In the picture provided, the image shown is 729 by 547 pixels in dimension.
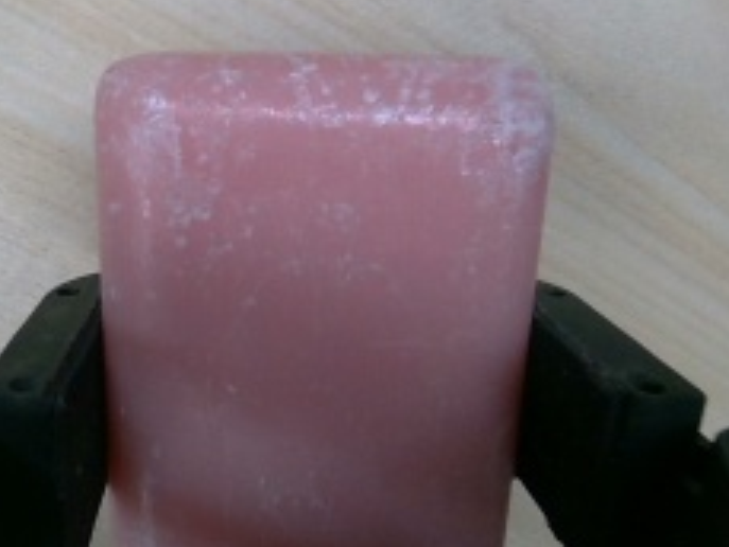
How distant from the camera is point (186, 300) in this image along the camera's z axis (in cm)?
7.6

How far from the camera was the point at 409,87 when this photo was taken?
0.253ft

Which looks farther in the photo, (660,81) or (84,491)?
(660,81)

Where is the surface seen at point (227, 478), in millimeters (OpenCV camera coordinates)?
(-17, 25, 82)

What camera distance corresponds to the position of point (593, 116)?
0.432 ft

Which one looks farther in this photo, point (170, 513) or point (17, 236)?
point (17, 236)

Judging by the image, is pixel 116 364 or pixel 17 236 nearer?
pixel 116 364

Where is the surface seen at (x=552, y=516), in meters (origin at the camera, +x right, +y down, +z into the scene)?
(0.022, 0.029, 0.088)

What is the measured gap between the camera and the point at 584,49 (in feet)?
0.422

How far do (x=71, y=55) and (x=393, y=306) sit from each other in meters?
0.075

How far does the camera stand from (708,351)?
14.6 centimetres

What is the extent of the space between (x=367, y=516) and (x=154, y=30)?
0.280 ft

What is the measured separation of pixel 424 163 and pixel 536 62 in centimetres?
6.1

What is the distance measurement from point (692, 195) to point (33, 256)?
12.1cm

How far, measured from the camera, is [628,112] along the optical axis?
13.3 centimetres

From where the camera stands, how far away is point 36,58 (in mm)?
111

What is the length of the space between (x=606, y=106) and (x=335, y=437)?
83 mm

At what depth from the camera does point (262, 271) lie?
0.252ft

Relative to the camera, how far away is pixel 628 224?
0.451ft

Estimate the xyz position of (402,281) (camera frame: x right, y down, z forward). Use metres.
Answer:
(0.004, 0.001, 0.080)

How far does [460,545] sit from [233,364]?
0.037 metres
